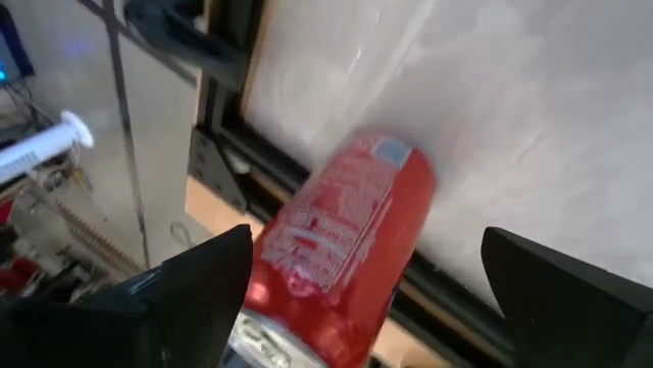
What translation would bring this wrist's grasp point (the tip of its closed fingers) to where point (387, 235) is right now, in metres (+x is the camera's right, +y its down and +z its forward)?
(0.015, 0.002, 0.035)

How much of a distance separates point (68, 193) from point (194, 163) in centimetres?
445.7

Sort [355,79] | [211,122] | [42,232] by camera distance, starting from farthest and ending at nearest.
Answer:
1. [42,232]
2. [211,122]
3. [355,79]

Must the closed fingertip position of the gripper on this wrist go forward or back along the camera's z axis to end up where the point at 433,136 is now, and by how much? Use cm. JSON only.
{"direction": "forward", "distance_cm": 6.8}

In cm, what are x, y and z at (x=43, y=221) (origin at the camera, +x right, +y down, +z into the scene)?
(-345.3, 40.5, 394.2)

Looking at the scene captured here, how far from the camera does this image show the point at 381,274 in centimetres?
13.7

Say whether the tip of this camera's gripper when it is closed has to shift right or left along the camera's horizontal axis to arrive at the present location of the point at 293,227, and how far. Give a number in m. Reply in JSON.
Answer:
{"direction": "left", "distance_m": 0.025}

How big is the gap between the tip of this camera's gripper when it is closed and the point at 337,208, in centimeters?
3.6

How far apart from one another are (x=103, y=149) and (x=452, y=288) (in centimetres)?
294.2

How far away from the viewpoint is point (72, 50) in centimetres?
188.5

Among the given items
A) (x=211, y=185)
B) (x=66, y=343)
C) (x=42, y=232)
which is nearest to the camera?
(x=66, y=343)

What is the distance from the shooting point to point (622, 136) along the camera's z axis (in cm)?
13.7

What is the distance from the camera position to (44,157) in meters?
2.49

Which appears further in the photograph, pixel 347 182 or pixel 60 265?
pixel 60 265

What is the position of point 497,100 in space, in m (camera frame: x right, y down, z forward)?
(0.078, -0.040, 0.152)

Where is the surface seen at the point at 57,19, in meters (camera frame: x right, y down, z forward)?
(-1.480, -0.912, 1.781)

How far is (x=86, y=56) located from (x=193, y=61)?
2.23m

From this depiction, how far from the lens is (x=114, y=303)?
59 millimetres

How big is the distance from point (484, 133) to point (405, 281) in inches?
4.67

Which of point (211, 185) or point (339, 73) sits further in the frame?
point (211, 185)

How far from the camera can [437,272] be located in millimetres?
232

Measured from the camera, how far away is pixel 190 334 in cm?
7.0

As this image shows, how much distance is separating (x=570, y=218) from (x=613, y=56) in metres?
0.08

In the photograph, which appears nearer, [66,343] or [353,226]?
[66,343]

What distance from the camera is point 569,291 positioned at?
0.07 m

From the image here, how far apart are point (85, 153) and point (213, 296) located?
3.38 m

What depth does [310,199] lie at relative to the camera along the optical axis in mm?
149
